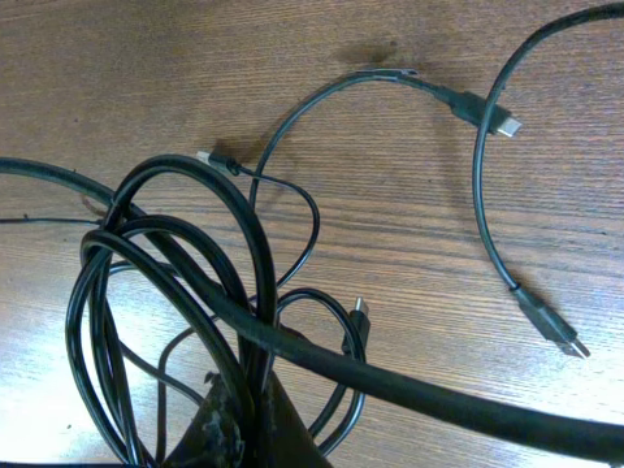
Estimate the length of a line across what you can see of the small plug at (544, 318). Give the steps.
True size: about 4.9 cm
Edge pixels: (515, 289), (584, 358)
Apparent size = sqrt((584 - 515)^2 + (358 - 289)^2) = 98 px
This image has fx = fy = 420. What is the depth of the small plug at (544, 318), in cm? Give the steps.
Distance from the camera = focal length * true size / apparent size = 420 * 4.9 / 98 = 21.0 cm
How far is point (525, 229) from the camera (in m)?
0.215
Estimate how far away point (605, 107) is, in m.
0.194
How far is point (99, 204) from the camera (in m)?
0.317
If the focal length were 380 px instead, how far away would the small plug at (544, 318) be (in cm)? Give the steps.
Distance from the camera = focal length * true size / apparent size = 380 * 4.9 / 98 = 19.0 cm
